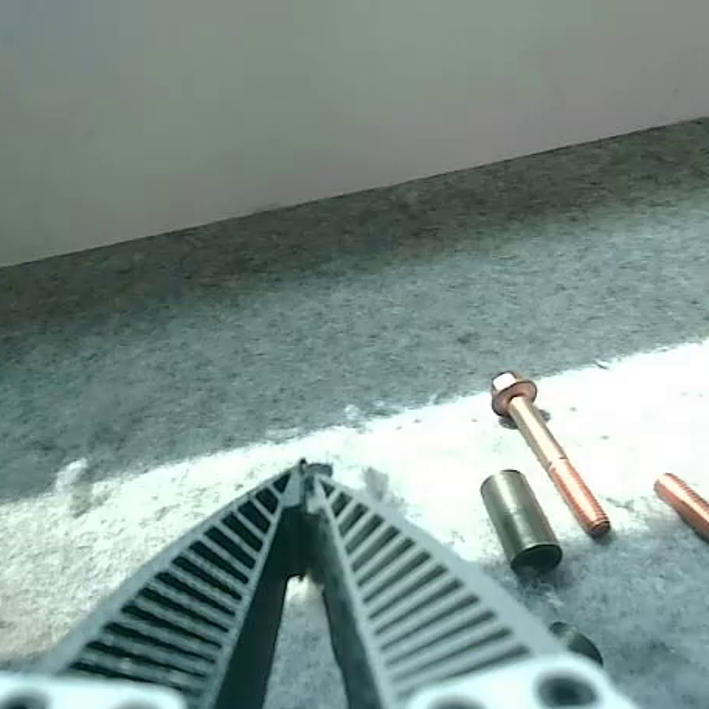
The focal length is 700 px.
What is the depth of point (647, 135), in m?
0.467
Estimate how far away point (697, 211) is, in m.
0.389
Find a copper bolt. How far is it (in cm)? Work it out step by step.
Location: (514, 394)
Edge pixels: (501, 374), (588, 534)
Span in the image = √((588 − 501)² + (534 − 374)²) = 182 px
True span ≈ 7.2 cm
Depth = focal length × true span ÷ span in the image = 700 × 7.2 ÷ 182 = 27.7 cm
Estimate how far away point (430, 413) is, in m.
0.297
